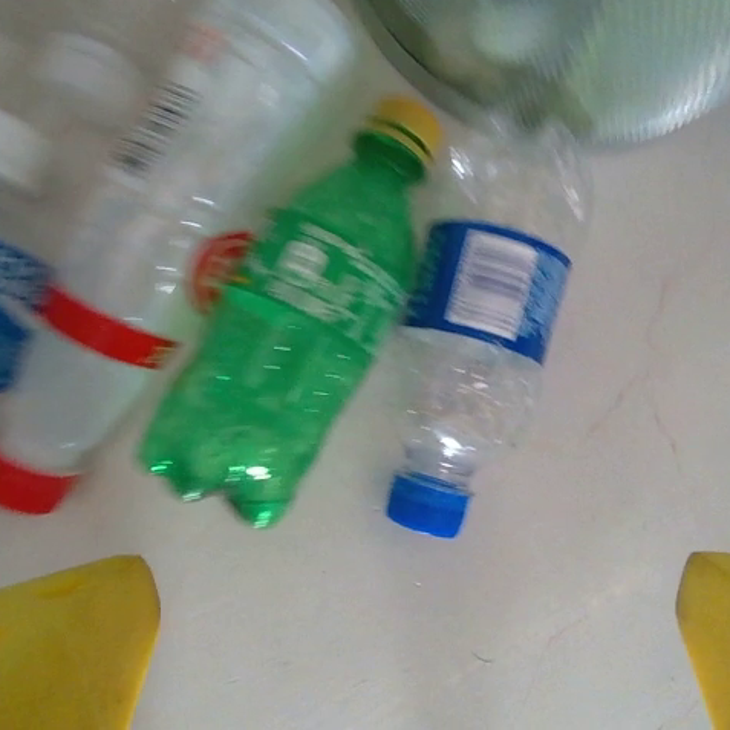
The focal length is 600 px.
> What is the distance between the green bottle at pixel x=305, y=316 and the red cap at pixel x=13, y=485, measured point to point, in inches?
4.5
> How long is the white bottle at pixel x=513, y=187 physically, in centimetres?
15.5
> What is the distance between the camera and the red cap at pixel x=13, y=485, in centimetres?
19.9
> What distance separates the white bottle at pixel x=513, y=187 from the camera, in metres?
0.222
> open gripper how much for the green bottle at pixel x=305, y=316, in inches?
2.0
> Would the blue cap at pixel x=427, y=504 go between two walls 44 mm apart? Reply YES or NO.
YES
